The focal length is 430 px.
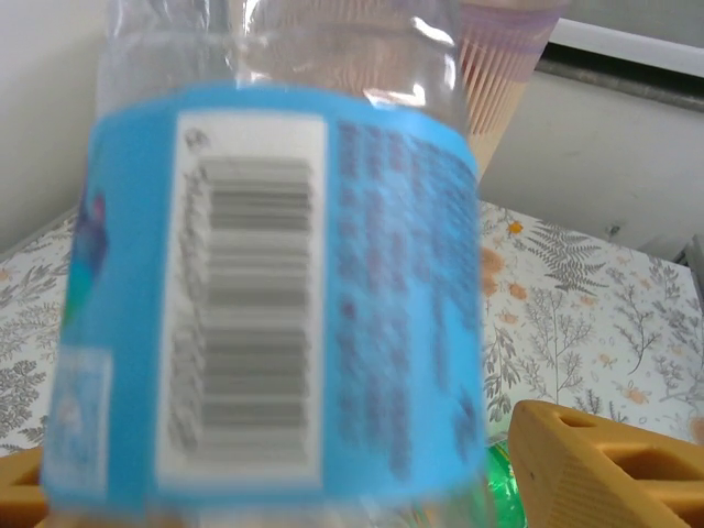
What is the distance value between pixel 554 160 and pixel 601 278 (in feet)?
0.745

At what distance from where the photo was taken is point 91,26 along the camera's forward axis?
49.8 centimetres

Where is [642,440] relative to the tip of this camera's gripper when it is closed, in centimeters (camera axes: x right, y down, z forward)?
(4.7, -0.6, -2.3)

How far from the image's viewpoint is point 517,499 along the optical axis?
0.271 m

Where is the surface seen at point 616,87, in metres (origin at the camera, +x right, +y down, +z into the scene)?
(0.356, -0.234, 0.566)

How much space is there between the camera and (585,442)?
0.070m

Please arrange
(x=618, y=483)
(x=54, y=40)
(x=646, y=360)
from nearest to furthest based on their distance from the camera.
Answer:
(x=618, y=483) < (x=646, y=360) < (x=54, y=40)

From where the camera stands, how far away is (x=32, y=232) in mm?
511

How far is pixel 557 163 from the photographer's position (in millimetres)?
659

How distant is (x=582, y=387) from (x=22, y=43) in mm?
647

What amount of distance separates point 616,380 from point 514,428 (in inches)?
15.75

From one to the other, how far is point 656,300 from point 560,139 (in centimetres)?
26.9

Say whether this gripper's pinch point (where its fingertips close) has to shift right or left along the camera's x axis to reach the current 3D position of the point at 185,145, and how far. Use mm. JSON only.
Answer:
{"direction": "left", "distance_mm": 22}

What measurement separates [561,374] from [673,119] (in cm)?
40.3

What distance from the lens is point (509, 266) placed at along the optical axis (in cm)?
51.2

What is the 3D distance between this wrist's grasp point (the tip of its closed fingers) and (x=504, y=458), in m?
0.236

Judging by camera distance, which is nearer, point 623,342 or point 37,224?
point 623,342

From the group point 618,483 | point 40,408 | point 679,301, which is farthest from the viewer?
point 679,301

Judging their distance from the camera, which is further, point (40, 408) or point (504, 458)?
point (40, 408)

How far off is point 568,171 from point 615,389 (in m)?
0.376

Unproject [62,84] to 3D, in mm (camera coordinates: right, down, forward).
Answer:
(-325, -205, 488)

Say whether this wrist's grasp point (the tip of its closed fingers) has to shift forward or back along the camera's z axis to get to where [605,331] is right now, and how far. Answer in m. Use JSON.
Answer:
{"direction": "forward", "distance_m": 0.363}

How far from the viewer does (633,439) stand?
0.235 feet

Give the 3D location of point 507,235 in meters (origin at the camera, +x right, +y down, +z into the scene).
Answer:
(0.205, -0.036, 0.553)

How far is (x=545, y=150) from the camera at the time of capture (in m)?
0.654

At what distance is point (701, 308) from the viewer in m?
0.502

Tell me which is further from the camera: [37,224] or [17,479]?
[37,224]
